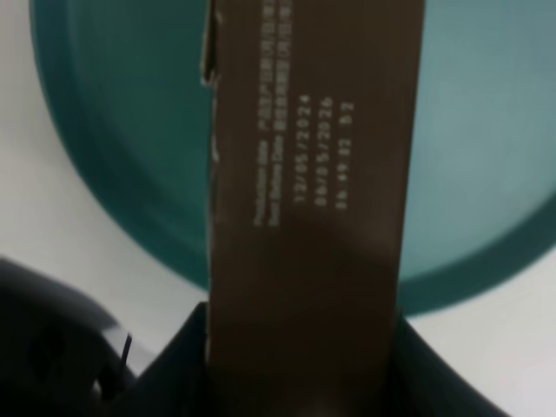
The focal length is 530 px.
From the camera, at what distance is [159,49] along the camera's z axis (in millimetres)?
209

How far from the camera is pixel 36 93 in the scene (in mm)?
227

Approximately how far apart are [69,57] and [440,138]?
0.501ft

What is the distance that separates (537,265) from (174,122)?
0.572 ft

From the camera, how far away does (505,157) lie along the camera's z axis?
0.714ft

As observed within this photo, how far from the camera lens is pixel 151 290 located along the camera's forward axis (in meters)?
0.274

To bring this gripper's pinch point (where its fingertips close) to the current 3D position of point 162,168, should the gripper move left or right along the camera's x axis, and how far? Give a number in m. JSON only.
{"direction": "left", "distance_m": 0.054}

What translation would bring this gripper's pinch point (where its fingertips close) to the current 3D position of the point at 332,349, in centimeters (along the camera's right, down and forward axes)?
(0.7, -0.6, -2.9)

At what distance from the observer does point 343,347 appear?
0.091 metres

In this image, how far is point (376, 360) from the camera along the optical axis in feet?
0.302

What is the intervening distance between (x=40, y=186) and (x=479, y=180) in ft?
0.648

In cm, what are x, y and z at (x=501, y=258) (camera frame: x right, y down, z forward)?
(9.9, 2.2, 23.7)

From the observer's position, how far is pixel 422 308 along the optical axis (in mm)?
253

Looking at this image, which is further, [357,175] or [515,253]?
[515,253]

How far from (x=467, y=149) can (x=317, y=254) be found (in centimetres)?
15.1

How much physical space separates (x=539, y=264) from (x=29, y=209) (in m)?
0.239

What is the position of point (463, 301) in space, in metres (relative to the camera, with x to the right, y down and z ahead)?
(0.085, 0.043, 0.246)

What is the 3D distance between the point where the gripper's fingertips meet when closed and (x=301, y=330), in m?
0.032

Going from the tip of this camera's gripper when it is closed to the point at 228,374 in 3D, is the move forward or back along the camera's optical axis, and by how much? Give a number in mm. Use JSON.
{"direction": "back", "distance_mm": 28}

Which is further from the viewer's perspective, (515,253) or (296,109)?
(515,253)

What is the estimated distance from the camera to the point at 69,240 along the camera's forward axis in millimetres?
263

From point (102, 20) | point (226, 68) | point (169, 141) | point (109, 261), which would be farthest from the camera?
point (109, 261)

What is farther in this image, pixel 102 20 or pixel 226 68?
pixel 102 20

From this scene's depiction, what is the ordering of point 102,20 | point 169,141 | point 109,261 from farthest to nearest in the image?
1. point 109,261
2. point 169,141
3. point 102,20

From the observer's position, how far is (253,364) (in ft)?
0.299

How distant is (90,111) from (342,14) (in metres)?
0.168

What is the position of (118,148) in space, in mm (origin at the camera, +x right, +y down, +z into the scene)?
(-71, -27, 233)
